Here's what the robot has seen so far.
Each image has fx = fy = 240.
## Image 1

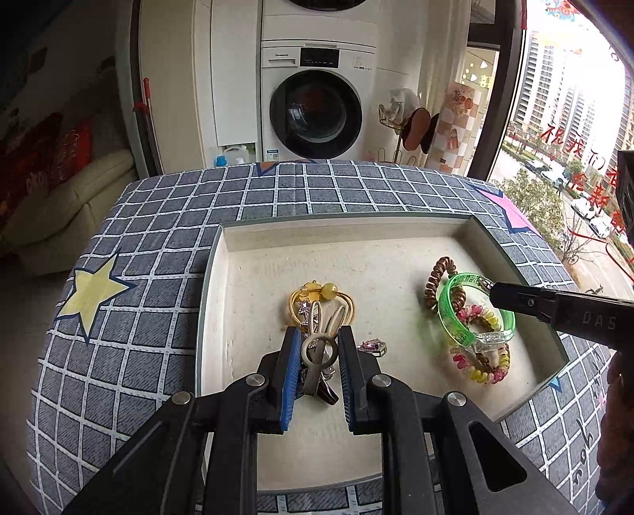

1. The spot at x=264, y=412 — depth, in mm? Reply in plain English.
The distance from the camera to the spot at x=264, y=412 is 68 millimetres.
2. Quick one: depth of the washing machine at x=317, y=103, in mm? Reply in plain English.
Relative to the camera, the washing machine at x=317, y=103 sits at a depth of 987 millimetres.
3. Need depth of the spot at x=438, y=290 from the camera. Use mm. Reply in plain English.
The spot at x=438, y=290 has a depth from the camera of 208 millimetres.
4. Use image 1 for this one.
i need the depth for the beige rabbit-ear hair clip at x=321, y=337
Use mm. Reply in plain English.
The range from the camera to the beige rabbit-ear hair clip at x=321, y=337 is 129 millimetres.
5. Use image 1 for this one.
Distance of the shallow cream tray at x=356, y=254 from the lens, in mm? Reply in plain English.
By my estimate, the shallow cream tray at x=356, y=254 is 236 millimetres from the camera.
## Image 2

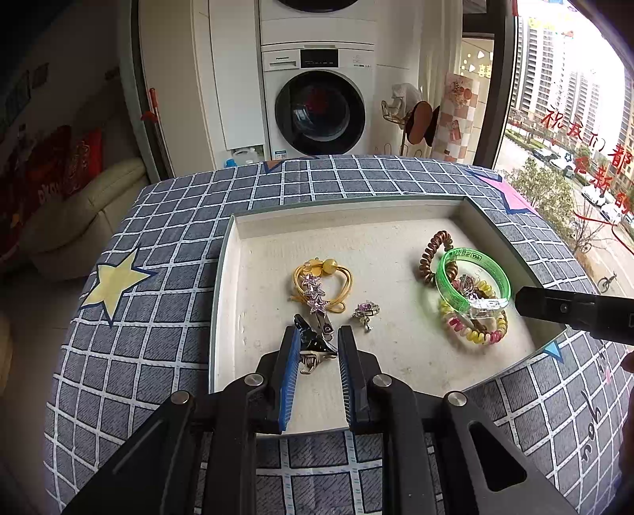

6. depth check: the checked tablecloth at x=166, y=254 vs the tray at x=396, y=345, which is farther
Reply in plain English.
Comparing how far the checked tablecloth at x=166, y=254 and the tray at x=396, y=345 are from the camera, the farther is the checked tablecloth.
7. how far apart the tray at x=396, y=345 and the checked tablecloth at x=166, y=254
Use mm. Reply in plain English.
The segment joining the tray at x=396, y=345 and the checked tablecloth at x=166, y=254 has a length of 267 millimetres.
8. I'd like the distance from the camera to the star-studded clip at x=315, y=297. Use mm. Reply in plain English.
The star-studded clip at x=315, y=297 has a depth from the camera of 190 millimetres.
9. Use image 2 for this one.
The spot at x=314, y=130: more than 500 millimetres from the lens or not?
Yes
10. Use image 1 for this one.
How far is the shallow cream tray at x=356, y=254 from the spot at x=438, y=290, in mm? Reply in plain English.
The estimated distance from the spot at x=438, y=290 to the shallow cream tray at x=356, y=254 is 86 millimetres.
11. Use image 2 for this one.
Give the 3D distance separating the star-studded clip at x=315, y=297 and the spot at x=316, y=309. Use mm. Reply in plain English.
The straight-line distance between the star-studded clip at x=315, y=297 and the spot at x=316, y=309 is 11 millimetres.
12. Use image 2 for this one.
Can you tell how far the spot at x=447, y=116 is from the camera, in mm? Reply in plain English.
The spot at x=447, y=116 has a depth from the camera of 792 millimetres.
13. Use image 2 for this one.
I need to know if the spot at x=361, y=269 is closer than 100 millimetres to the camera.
No
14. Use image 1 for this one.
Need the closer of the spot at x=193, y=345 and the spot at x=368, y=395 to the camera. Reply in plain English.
In the depth comparison of the spot at x=193, y=345 and the spot at x=368, y=395, the closer one is the spot at x=368, y=395.
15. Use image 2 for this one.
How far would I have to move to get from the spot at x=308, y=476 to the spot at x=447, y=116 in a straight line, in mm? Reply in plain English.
The distance separating the spot at x=308, y=476 and the spot at x=447, y=116 is roughly 1182 millimetres.
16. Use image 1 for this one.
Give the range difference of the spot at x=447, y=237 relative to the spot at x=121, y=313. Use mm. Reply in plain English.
Behind the spot at x=121, y=313, at a greater camera distance, sits the spot at x=447, y=237, by 95 millimetres.
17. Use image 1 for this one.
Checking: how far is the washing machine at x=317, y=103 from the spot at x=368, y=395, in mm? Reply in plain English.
The vector from the washing machine at x=317, y=103 to the spot at x=368, y=395 has a length of 1253 millimetres.
